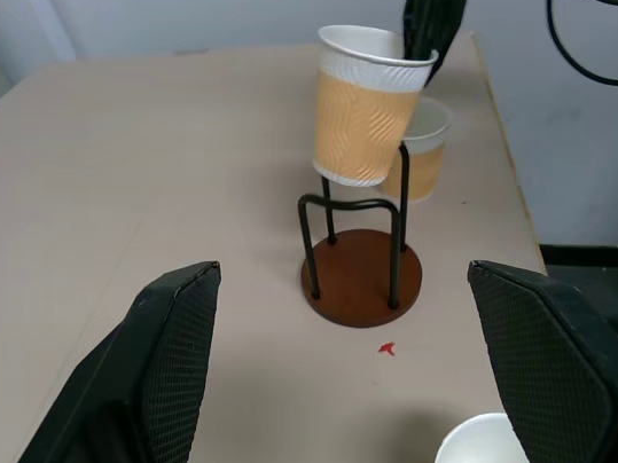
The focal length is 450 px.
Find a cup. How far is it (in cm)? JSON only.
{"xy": [370, 86], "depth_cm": 26.9}
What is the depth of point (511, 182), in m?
0.448
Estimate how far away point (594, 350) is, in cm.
6.3
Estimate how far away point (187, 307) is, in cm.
8.1
